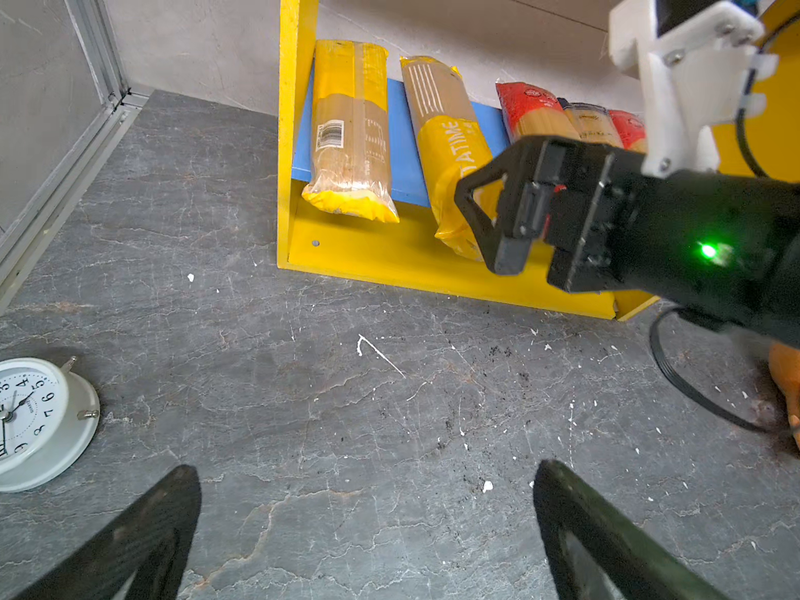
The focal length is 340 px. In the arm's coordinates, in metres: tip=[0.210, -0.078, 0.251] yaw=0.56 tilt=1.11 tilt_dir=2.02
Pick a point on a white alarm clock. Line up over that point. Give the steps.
White alarm clock: pixel (6, 420)
Going straight down, the gripper lands at: (302, 537)
Error right in the image ≈ -0.223 m
Error up in the image ≈ 0.066 m
Image right, in the arm's axes = (cos(yaw), sin(yaw)) = (cos(0.56), sin(0.56)) = (0.847, 0.531)
Image up, in the arm's axes = (-sin(yaw), cos(yaw)) = (-0.531, 0.847)
Move = error right · image right + error up · image up = -0.223 · (0.847, 0.531) + 0.066 · (-0.531, 0.847) = (-0.224, -0.063) m
Target = tip + move = (0.210, -0.078) + (-0.224, -0.063) = (-0.014, -0.141) m
Distance to move = √((-0.224)² + (-0.063)²) = 0.233 m
Lined up before the move (within 0.02 m)? 0.233 ≥ 0.02, so no
